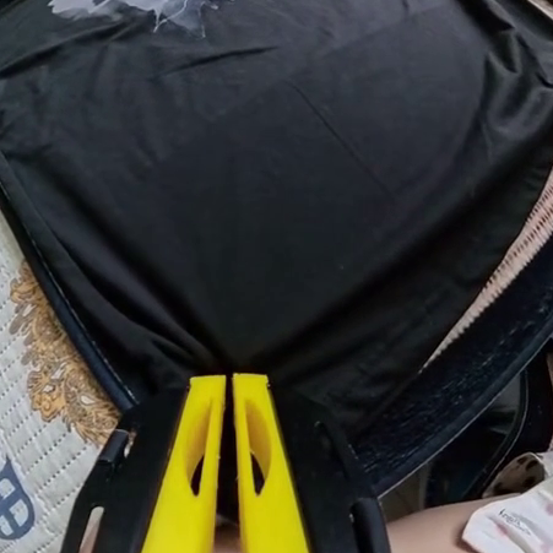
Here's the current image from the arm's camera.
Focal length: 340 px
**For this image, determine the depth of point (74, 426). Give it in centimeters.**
25.0 centimeters

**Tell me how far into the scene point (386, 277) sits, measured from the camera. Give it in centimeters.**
28.2 centimeters

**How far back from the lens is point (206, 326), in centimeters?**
27.4 centimeters

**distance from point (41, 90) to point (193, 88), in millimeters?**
225 millimeters

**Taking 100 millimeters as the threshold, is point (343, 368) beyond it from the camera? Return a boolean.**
true

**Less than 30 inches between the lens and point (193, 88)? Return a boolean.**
true

